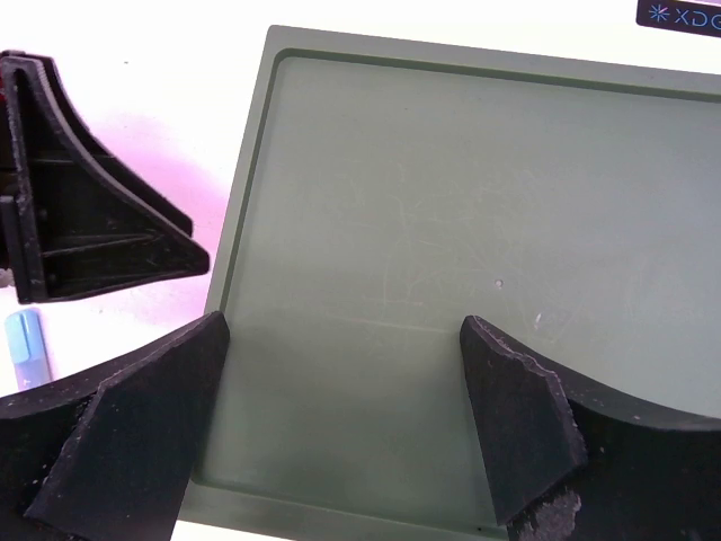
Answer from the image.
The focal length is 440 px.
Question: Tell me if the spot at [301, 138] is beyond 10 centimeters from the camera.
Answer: yes

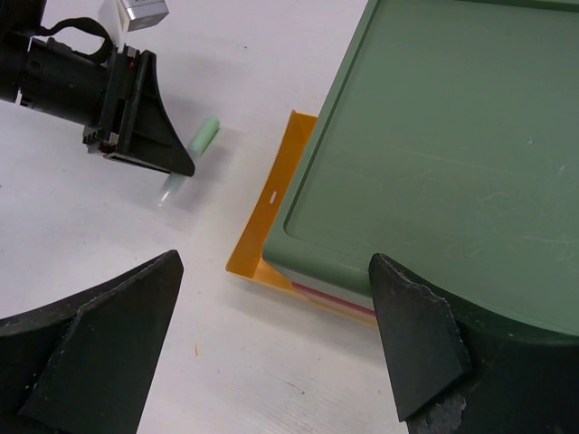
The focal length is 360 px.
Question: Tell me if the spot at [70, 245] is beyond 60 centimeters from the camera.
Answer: no

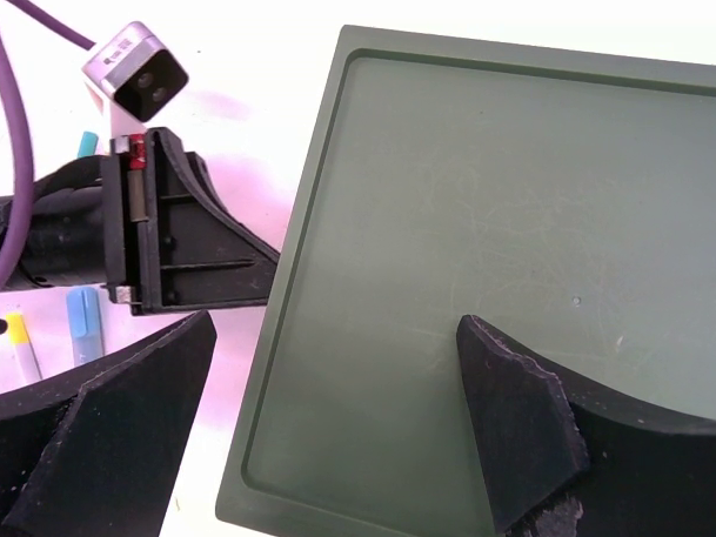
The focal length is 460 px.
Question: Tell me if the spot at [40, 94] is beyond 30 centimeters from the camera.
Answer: yes

